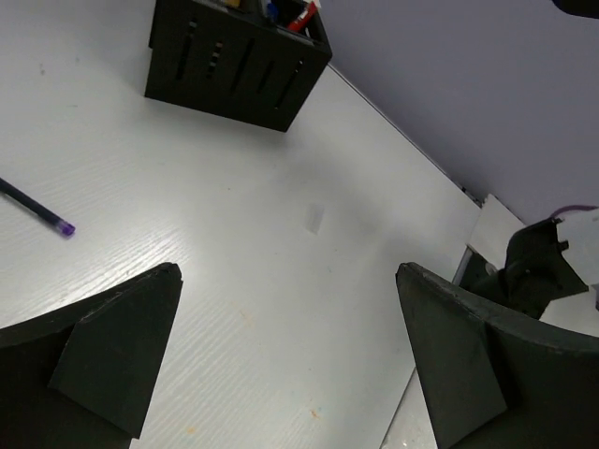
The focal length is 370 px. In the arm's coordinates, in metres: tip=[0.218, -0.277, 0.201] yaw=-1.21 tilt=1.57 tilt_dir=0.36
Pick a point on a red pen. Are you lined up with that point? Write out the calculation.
Red pen: pixel (300, 22)
Going straight down, the gripper lands at: (187, 389)
Error right in the picture ≈ 0.031 m
Error up in the picture ≈ 0.405 m
Picture right, in the arm's axes = (cos(yaw), sin(yaw)) = (cos(-1.21), sin(-1.21)) = (0.353, -0.936)
Picture up, in the arm's axes = (-sin(yaw), cos(yaw)) = (0.936, 0.353)
Move = error right * picture right + error up * picture up = 0.031 * (0.353, -0.936) + 0.405 * (0.936, 0.353) = (0.390, 0.114) m
Target = tip + move = (0.218, -0.277) + (0.390, 0.114) = (0.608, -0.163) m
Distance to move = sqrt(0.390^2 + 0.114^2) = 0.406 m
Lined up (within 0.02 m)? 0.406 >= 0.02, so no
